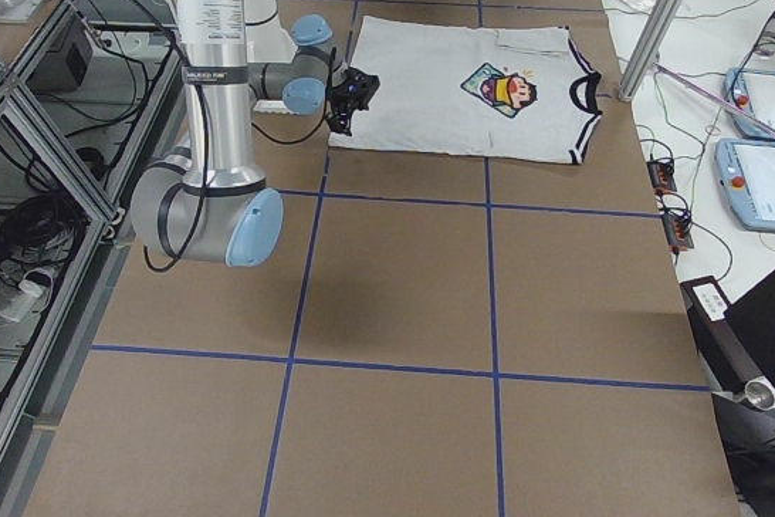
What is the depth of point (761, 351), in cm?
95.0
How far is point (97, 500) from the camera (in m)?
0.882
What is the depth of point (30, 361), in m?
1.746
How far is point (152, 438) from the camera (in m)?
0.939
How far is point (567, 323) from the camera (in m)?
1.066
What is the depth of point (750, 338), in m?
0.971
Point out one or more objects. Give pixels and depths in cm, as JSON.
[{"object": "black monitor stand", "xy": [774, 460], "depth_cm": 97.5}, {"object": "aluminium side frame rack", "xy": [41, 148], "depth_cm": 173.1}]
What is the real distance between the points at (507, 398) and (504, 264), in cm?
28.7
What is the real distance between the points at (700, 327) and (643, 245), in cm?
20.2
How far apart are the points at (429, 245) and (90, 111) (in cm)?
201.8
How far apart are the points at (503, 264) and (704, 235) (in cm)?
56.7
